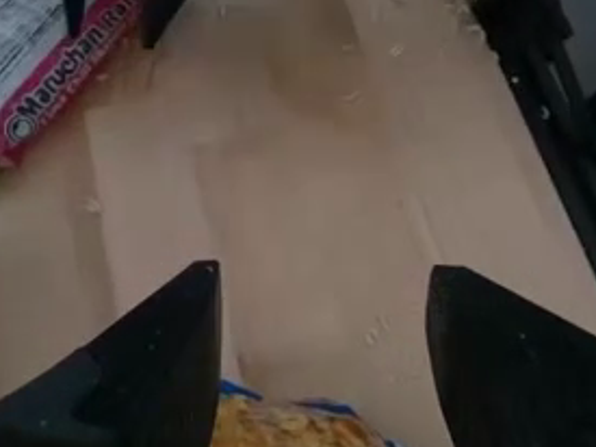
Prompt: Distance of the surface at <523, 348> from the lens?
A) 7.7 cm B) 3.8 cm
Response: A) 7.7 cm

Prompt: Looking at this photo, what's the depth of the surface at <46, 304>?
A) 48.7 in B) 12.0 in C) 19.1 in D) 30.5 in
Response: B) 12.0 in

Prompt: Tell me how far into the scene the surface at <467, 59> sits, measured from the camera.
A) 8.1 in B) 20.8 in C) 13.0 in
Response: C) 13.0 in

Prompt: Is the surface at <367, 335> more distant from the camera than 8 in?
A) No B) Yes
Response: B) Yes

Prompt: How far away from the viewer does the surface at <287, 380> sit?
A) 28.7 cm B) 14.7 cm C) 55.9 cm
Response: A) 28.7 cm

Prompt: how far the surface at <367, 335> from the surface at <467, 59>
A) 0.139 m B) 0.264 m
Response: A) 0.139 m

